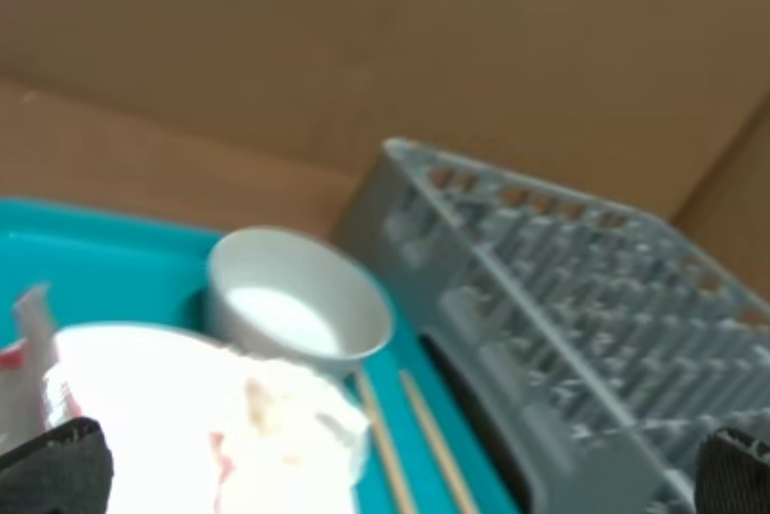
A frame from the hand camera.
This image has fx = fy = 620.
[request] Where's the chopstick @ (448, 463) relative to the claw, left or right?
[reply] Hmm, right.
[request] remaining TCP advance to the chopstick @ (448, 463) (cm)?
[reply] About 20.9 cm, forward only.
